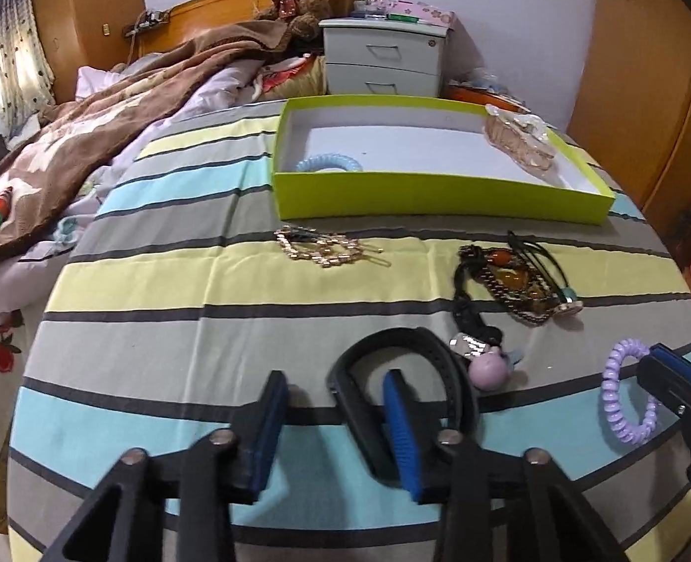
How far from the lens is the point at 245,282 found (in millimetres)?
157

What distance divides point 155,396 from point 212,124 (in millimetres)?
313

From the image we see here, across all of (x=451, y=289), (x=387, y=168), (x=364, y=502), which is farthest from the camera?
(x=387, y=168)

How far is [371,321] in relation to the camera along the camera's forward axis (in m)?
0.144

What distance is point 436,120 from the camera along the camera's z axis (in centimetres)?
27.6

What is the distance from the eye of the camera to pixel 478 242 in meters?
0.179

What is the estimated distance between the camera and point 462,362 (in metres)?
0.116

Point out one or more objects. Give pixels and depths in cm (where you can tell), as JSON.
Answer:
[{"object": "blue spiral tie", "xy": [329, 164]}, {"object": "pink bead charm", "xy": [487, 367], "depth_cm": 10.6}, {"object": "black band", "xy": [402, 350]}, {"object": "gold hair clip", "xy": [323, 249], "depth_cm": 17.0}, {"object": "brown blanket", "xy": [90, 146]}, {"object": "white nightstand", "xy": [382, 57], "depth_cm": 78.7}]

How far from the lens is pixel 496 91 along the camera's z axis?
99.6 centimetres

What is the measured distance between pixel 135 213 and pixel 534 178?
1.144 feet

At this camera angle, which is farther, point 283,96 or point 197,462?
point 283,96

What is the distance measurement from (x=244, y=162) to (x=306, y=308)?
0.519 feet

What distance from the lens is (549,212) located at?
0.622ft

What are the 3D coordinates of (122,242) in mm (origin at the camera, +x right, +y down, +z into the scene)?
(-164, -31, 181)

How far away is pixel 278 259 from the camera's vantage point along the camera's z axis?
16.7 centimetres

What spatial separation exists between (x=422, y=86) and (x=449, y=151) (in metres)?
0.792

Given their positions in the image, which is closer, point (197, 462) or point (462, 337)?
point (197, 462)

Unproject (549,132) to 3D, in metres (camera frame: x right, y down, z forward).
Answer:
(0.223, -0.165, 0.249)
